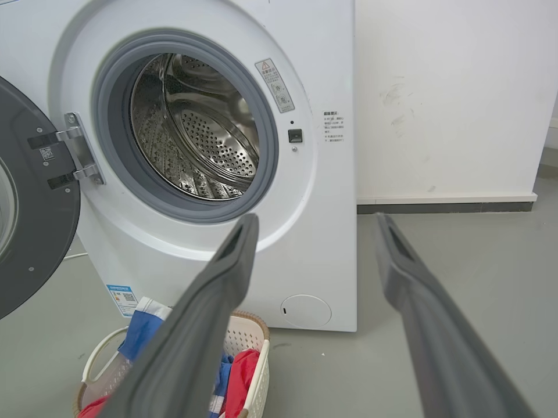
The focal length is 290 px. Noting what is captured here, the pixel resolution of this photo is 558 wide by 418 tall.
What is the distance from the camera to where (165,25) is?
1.431ft

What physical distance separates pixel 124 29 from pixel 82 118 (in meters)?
0.194

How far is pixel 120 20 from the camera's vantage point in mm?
449

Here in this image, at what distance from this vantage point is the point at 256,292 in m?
0.643

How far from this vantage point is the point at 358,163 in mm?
1062

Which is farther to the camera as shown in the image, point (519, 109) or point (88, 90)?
point (519, 109)

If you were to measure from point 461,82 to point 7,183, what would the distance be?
1.141 metres

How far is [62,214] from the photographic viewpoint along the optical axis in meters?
0.566

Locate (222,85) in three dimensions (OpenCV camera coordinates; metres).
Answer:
(-0.157, -0.344, 0.814)

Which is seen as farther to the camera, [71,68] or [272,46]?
[71,68]

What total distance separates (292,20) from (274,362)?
0.658 metres

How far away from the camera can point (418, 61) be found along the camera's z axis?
0.857m

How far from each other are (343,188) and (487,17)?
0.777 metres

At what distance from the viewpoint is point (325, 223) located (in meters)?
0.519

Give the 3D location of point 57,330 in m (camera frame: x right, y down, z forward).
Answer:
(-0.617, 0.338, 0.845)

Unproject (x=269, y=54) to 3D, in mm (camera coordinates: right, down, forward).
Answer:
(-14, -228, 421)

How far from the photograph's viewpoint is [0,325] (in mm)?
892

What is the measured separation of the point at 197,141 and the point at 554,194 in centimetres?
142.1

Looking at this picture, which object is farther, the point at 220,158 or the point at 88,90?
the point at 220,158

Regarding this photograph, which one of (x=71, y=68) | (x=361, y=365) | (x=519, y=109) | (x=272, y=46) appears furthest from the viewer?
(x=519, y=109)

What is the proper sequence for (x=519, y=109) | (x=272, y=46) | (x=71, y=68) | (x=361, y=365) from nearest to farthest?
(x=272, y=46)
(x=71, y=68)
(x=361, y=365)
(x=519, y=109)

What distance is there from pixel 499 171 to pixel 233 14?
3.359ft

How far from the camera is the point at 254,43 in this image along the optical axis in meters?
0.420
